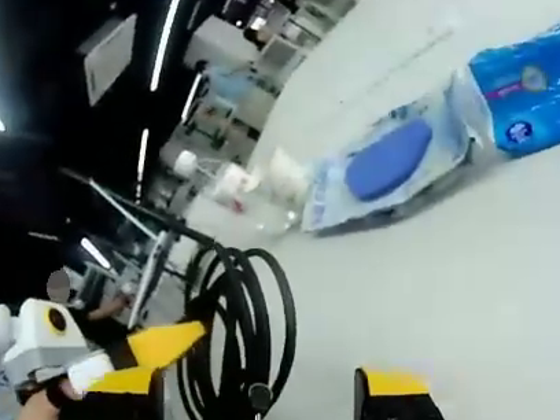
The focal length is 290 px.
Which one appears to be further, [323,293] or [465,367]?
[323,293]

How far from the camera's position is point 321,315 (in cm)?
24.9

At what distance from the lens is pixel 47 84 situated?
87.78 inches

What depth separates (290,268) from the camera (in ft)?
1.15

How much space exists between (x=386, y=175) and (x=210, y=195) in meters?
0.23

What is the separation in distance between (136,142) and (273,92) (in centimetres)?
276.5

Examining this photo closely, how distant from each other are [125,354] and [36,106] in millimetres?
3567

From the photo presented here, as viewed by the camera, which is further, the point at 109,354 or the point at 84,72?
the point at 84,72

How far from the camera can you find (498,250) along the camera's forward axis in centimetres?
13.1

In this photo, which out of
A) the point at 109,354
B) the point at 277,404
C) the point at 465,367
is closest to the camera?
the point at 465,367

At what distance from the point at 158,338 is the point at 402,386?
0.14 m

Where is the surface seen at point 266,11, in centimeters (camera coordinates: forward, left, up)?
(296.3, 9.3, 244.8)

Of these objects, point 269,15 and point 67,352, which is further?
point 269,15

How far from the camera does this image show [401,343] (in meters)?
0.16

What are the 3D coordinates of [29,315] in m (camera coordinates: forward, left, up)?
(0.154, 0.196, -0.078)

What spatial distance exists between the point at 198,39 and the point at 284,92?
13.778 ft

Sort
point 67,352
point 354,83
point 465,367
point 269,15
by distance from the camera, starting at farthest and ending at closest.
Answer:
point 269,15 > point 354,83 > point 67,352 > point 465,367

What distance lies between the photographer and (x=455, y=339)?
5.07 inches

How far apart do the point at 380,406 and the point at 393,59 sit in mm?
423

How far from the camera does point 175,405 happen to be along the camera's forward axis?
0.46 metres

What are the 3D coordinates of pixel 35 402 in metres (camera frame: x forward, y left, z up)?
(0.121, 0.182, -0.141)

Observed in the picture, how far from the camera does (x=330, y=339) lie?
0.22m

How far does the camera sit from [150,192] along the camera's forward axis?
508.2 cm
